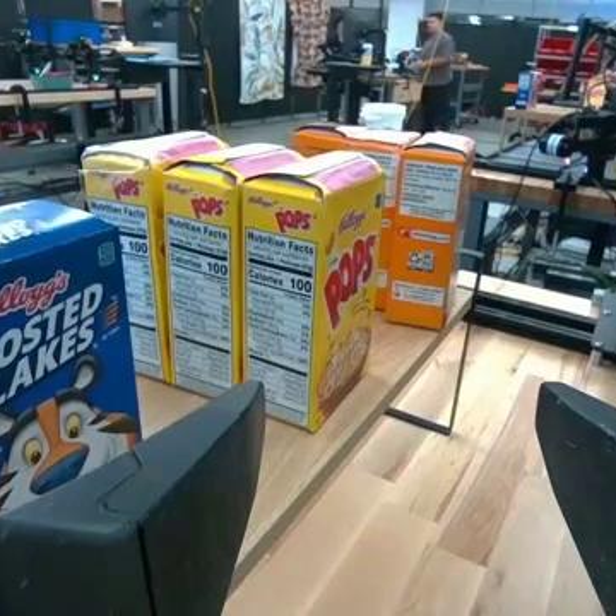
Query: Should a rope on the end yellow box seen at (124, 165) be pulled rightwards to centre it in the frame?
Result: yes
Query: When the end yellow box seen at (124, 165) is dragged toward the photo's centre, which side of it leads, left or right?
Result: right
